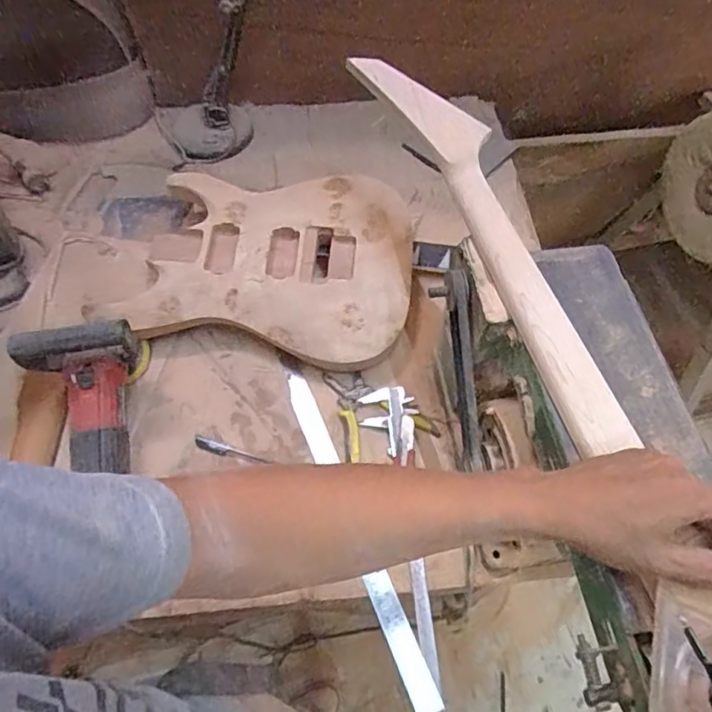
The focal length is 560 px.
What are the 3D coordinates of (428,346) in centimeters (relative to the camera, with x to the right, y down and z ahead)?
(10.4, -1.5, 78.7)

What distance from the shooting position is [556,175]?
1231mm

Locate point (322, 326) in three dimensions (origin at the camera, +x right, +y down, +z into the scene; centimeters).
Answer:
(-4.4, -4.0, 74.6)

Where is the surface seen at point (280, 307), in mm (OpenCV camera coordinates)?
(-102, -67, 756)

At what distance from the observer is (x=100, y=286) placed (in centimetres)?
83.0

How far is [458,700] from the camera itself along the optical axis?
1.22 metres

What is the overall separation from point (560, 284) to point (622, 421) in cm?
15.5

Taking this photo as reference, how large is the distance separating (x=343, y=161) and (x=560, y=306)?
633mm

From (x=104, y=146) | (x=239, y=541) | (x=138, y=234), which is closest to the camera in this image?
(x=239, y=541)

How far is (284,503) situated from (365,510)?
0.170 feet

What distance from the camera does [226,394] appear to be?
30.40 inches

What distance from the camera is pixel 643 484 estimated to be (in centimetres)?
37.6

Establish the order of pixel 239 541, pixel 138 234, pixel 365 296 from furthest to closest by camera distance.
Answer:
pixel 138 234 > pixel 365 296 > pixel 239 541

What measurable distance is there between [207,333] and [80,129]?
1.799 feet

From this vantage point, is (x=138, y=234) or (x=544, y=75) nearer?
(x=138, y=234)

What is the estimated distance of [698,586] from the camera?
37.1 cm

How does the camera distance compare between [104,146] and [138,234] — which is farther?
[104,146]

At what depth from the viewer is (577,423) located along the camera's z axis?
17.78 inches

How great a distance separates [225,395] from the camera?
77.2cm

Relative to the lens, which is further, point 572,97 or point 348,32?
point 572,97

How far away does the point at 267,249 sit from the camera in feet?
2.61

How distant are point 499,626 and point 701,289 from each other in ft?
3.44

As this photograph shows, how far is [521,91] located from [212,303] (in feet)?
2.61
